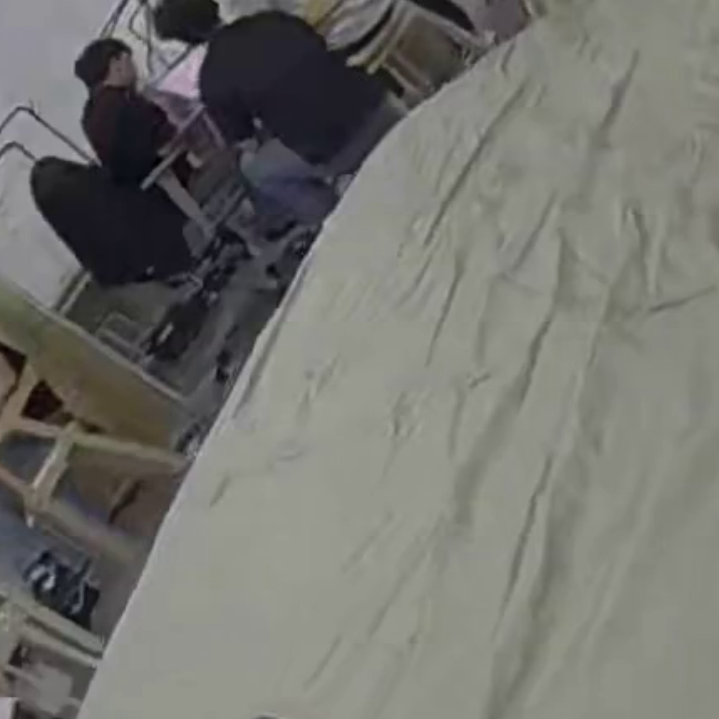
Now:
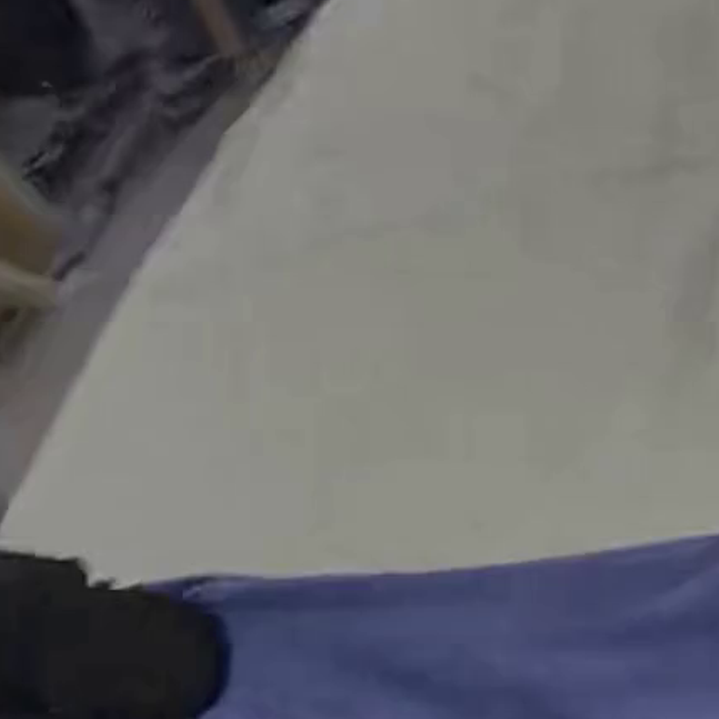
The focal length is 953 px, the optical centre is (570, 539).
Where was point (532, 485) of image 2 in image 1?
[363, 626]
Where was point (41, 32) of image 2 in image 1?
[140, 221]
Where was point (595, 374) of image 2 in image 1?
[408, 541]
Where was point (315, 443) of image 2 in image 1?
[265, 604]
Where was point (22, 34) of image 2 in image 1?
[123, 225]
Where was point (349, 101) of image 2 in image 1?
[325, 312]
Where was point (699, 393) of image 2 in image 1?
[454, 550]
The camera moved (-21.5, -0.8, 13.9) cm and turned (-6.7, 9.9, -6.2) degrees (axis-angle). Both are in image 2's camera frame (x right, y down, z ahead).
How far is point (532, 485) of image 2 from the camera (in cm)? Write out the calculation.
Match in image 1: (363, 626)
Lens distortion: small
With the camera's turn undone = (363, 626) rotated by (6.7, -9.9, 6.2) degrees = (180, 483)
Disparity in x = 180 - 532 = -352 px
Pixels from centre = 180 - 570 = -390 px
Depth = (focal length * move right - pixels from centre * move ahead) / disparity = (953 * (-21.5) - (-390) * 13.9) / (-352) = (-20489.5 - (-5421)) / (-352) = -15068.5 / (-352) = 42.8 cm
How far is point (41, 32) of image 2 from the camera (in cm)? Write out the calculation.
Match in image 1: (140, 221)
Lens distortion: too large to triangulate
Depth ≈ 345.8 cm
